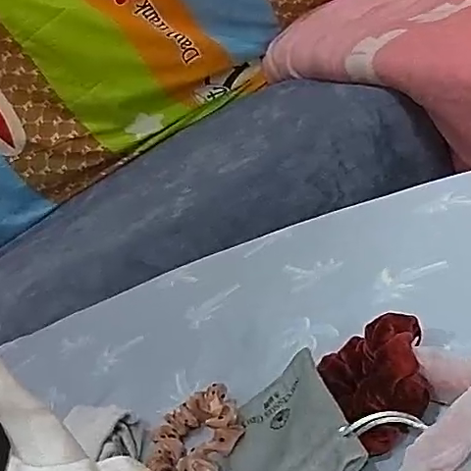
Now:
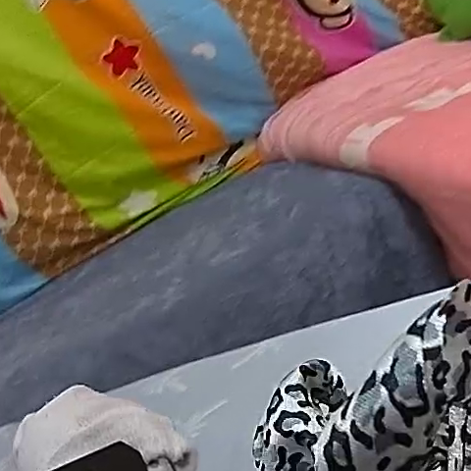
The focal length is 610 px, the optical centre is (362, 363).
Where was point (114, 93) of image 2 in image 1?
[118, 19]
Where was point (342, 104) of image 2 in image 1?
[346, 22]
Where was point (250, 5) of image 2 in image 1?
out of view
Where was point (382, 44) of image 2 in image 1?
out of view
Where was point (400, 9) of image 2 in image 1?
out of view
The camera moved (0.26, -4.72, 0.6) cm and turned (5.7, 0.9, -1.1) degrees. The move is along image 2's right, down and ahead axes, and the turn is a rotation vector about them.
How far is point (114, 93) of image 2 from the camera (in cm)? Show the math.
Match in image 1: (118, 19)
Lens distortion: too large to triangulate
Estimated depth: about 86.6 cm
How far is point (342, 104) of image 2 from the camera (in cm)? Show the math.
Match in image 1: (346, 22)
Lens distortion: too large to triangulate
Estimated depth: about 95.3 cm
